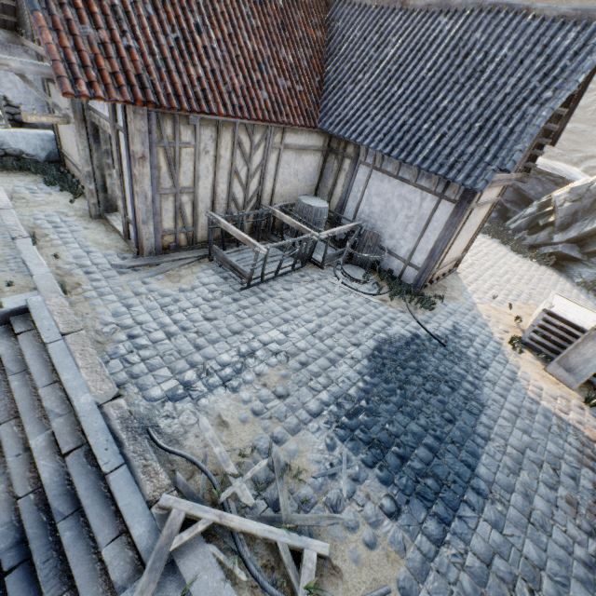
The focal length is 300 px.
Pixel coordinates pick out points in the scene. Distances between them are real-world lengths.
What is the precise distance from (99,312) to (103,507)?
3011 millimetres

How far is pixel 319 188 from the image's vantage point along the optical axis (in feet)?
30.2

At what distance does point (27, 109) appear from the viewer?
8.27 meters

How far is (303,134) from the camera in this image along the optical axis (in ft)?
24.8

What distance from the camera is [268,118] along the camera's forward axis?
21.3ft

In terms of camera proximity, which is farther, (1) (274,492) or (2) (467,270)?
(2) (467,270)

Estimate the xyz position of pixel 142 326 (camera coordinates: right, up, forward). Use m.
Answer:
(-2.60, -0.48, 4.99)

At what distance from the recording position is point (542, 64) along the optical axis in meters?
5.77

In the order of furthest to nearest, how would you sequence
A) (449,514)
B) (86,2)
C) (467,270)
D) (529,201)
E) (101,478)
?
(529,201) → (467,270) → (86,2) → (449,514) → (101,478)

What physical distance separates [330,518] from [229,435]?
153 cm

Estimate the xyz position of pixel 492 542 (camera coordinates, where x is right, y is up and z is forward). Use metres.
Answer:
(2.34, -2.94, 3.59)

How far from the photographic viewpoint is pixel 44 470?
3.43m

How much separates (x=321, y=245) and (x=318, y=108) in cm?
353

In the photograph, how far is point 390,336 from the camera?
6309 millimetres

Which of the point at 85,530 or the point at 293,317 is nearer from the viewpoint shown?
the point at 85,530

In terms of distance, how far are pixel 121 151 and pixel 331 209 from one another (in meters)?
5.61

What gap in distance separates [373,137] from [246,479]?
7.09m

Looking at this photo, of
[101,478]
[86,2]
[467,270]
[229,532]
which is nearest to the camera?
[229,532]

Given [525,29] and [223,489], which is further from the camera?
[525,29]

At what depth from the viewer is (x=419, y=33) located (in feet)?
23.5

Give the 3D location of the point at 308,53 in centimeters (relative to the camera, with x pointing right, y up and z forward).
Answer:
(28, 645, 787)

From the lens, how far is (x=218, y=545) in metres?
2.99

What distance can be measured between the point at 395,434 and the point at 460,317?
4428 millimetres
